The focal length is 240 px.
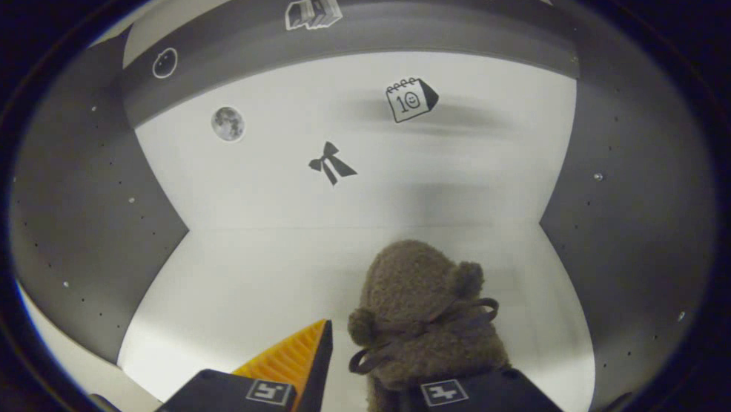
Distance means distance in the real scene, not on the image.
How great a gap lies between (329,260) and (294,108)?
0.175m

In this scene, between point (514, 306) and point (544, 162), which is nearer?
point (514, 306)

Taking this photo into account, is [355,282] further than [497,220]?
No

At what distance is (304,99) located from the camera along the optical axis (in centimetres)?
18.6

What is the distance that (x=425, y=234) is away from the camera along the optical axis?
259 mm

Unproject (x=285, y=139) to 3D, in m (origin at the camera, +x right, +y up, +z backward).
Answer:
(-0.076, 0.073, -0.211)

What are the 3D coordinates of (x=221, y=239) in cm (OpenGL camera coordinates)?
(-20.2, -4.8, -28.5)

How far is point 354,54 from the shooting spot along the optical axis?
0.159 m

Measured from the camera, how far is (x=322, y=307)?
190 millimetres

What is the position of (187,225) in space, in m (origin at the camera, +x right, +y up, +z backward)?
(-0.271, -0.026, -0.287)

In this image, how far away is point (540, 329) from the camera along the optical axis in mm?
138

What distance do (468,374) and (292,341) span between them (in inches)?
3.55

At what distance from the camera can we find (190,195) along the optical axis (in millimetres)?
253

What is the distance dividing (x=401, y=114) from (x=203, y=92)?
0.652ft

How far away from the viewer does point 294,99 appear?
18.6 centimetres

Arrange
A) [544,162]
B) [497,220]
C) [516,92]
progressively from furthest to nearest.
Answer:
[497,220] > [544,162] > [516,92]

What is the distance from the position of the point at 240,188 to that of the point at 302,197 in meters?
0.077

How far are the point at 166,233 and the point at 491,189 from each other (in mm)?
424

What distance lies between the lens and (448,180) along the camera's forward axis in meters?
0.227

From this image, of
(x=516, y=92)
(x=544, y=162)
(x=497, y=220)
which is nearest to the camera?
(x=516, y=92)

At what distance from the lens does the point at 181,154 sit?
0.214 meters

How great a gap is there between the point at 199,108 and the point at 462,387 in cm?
30.6

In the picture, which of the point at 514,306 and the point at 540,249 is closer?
the point at 514,306
